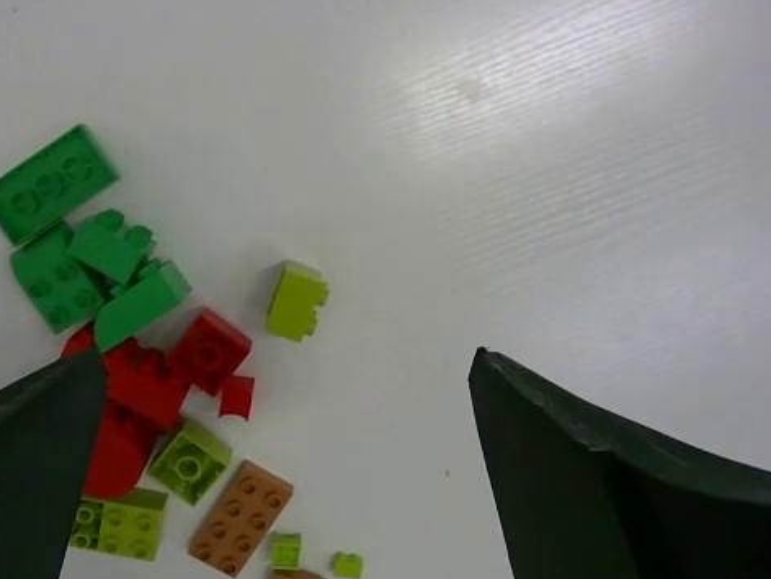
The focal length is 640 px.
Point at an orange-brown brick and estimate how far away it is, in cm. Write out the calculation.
Location: (229, 537)
Edges: (217, 504), (265, 535)
Span in pixels = √((265 - 217)² + (535 - 504)²) = 57 px
True span ≈ 3.2 cm
Depth = focal length × true span / span in pixels = 640 × 3.2 / 57 = 35.9 cm
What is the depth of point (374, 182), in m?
0.33
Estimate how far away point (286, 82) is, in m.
0.32
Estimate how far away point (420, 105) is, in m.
0.32
